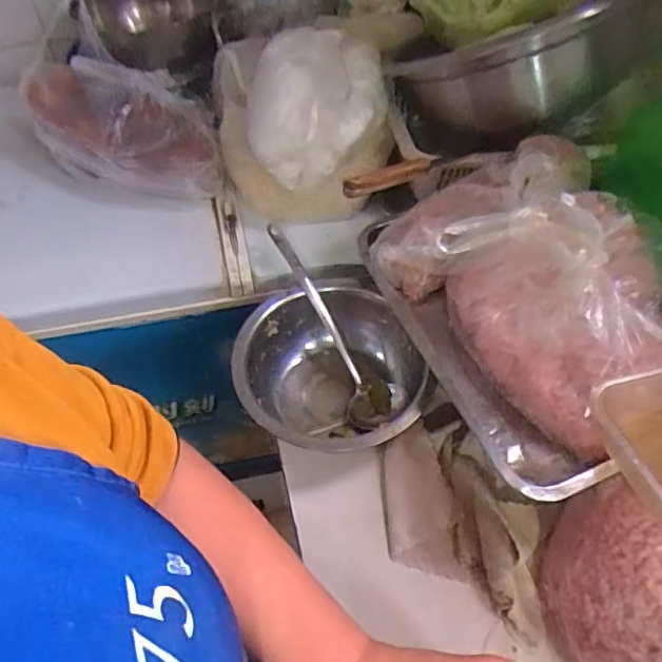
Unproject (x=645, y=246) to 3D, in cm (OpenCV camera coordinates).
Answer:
(31.2, -8.4, 59.4)

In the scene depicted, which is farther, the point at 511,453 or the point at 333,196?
the point at 333,196

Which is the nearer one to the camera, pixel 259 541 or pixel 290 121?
pixel 259 541

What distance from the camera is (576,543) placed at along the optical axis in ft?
1.828

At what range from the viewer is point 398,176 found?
2.138 feet

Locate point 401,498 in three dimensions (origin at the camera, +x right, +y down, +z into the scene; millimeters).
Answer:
(74, 177, 635)

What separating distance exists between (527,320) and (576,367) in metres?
0.063

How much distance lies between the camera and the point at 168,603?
0.864 ft

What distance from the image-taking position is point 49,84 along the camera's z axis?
79.8 centimetres

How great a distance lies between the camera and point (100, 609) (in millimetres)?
236

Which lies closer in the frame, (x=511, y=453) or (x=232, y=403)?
(x=511, y=453)

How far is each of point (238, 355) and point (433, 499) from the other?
0.831ft

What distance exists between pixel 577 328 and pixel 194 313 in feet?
1.606

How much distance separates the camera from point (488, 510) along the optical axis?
594mm

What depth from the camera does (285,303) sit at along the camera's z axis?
73.8cm

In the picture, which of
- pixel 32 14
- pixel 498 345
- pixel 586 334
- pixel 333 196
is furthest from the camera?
pixel 32 14

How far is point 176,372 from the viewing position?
923 mm

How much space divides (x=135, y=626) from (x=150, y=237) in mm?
692

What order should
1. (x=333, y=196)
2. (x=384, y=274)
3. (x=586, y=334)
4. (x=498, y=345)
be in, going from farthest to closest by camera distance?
1. (x=333, y=196)
2. (x=384, y=274)
3. (x=498, y=345)
4. (x=586, y=334)

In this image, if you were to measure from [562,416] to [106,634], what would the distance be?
437 millimetres

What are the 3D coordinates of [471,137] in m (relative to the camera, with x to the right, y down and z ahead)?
(0.186, -0.256, 0.791)

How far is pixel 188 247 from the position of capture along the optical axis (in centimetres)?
84.6

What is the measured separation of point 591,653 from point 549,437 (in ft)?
0.612
